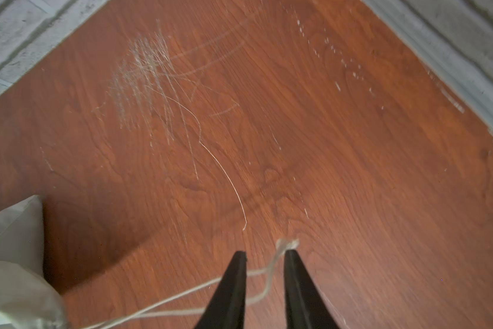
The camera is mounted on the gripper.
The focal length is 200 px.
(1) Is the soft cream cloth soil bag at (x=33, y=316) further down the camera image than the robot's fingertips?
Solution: Yes.
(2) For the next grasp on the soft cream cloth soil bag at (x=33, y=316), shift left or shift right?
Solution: Left, judging by the image.
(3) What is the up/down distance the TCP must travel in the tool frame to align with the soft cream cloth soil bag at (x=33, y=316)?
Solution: Estimate: 145 mm down.
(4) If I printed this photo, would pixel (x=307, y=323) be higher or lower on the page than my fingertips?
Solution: Pixel (x=307, y=323) is lower in the photo.
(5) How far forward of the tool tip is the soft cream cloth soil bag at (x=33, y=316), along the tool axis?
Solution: I'd say 46 mm.
